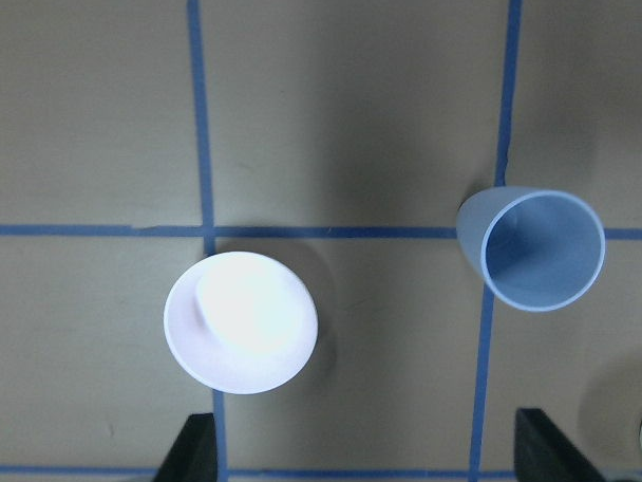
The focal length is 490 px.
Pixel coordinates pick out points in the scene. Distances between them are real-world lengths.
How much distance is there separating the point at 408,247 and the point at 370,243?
0.032m

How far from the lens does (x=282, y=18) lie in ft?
1.201

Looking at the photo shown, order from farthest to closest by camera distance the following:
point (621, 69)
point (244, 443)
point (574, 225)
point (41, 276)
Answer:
point (244, 443)
point (41, 276)
point (621, 69)
point (574, 225)

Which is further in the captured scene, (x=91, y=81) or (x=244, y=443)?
(x=244, y=443)

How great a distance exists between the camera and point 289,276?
382 millimetres

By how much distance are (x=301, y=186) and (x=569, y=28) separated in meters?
0.234

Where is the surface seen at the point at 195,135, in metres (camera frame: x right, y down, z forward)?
(-0.098, -0.083, 0.387)

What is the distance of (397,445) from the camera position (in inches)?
17.68

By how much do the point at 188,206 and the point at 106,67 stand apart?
12.1 cm

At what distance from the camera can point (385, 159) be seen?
0.389 metres

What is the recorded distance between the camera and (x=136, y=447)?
452mm

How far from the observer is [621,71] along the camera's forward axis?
372 mm

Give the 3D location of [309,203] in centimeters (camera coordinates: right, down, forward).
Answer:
(-0.9, -3.0, 39.8)

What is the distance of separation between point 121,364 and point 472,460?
331mm

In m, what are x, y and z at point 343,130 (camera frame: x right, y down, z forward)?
(0.018, -0.087, 0.385)

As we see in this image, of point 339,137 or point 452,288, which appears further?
point 452,288

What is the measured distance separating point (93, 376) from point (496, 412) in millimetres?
363

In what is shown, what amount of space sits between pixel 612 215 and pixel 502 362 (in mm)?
153

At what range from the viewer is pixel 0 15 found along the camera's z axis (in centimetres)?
36.7

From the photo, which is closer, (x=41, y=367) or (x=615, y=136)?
(x=615, y=136)

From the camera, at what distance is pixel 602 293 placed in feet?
1.359

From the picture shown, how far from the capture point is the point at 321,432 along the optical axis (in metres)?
0.447

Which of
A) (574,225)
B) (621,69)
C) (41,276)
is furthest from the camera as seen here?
(41,276)
